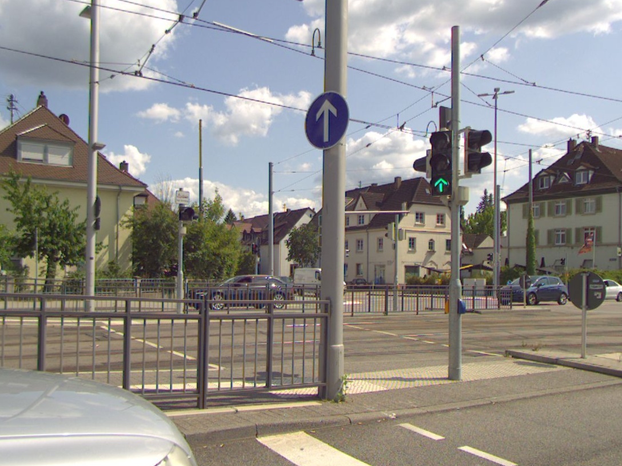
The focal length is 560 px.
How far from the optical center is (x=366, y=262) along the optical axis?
70473 mm

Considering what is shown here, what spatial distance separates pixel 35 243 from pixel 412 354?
2175 cm

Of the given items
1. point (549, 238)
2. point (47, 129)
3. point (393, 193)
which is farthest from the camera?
point (393, 193)

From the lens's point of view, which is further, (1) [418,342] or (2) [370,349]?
(1) [418,342]

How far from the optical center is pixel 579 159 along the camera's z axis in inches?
2458

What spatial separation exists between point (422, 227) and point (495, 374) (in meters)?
62.3

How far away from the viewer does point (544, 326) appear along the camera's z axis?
14.6 meters

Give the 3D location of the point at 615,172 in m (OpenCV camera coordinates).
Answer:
(30.77, -5.80, 60.69)

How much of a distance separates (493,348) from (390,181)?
6530cm

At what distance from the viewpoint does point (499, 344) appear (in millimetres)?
11189

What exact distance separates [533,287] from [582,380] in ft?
74.8

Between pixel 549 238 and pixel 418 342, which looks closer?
pixel 418 342

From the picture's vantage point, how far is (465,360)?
339 inches

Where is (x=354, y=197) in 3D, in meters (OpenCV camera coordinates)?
(5.35, -4.34, 73.40)

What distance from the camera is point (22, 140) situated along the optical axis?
97.1ft

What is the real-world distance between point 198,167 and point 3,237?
18308 mm

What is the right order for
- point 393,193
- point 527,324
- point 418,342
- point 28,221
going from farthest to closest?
point 393,193 > point 28,221 > point 527,324 > point 418,342

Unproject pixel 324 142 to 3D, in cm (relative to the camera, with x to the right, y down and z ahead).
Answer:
(13, -93, 613)

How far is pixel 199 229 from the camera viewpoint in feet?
113

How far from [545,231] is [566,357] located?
59.6m

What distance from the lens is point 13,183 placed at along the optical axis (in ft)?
83.3

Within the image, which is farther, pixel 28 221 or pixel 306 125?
pixel 28 221

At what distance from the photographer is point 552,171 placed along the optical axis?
216 ft
